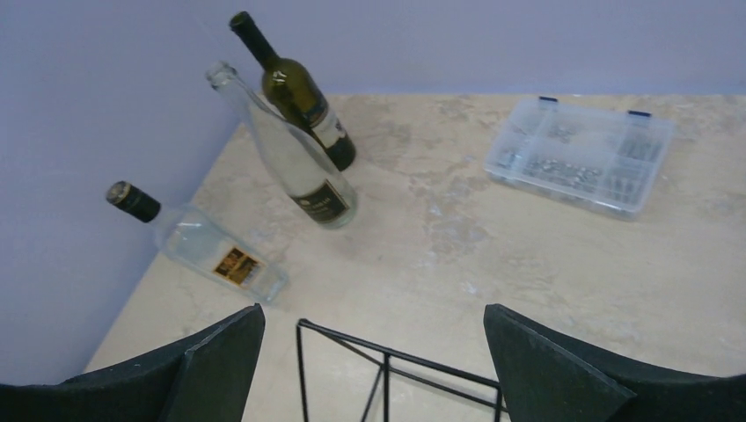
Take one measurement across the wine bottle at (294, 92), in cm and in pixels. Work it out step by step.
True size ≈ 28.1 cm
Endpoints: (230, 28), (355, 153)
Size in pixels = √((355 - 230)² + (153 - 28)²) = 177 px
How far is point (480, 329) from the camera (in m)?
0.47
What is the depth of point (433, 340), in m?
0.48
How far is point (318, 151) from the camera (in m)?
0.53
